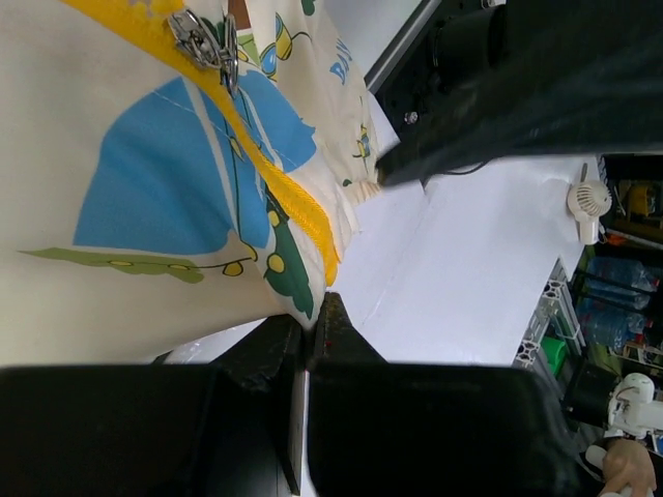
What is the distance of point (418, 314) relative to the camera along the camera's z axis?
0.44m

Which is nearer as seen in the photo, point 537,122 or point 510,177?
point 537,122

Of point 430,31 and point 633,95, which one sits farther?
point 430,31

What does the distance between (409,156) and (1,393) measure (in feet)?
0.24

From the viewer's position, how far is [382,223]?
37.5cm

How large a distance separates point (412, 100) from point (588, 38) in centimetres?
32.2

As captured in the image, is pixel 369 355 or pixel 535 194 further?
pixel 535 194

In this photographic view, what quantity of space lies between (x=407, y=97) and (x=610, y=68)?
31.3 cm

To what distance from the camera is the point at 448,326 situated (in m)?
0.49

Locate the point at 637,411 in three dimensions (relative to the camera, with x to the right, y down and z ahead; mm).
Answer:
(566, 295, 745)

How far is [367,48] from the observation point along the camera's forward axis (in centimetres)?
33.5

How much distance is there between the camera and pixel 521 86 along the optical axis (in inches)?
2.73

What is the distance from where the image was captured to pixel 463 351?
1.722ft

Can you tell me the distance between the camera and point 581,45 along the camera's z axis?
0.06 metres

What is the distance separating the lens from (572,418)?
0.78 metres

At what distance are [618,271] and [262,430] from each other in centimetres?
405.2

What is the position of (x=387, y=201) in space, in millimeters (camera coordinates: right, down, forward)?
(52, -47, 375)
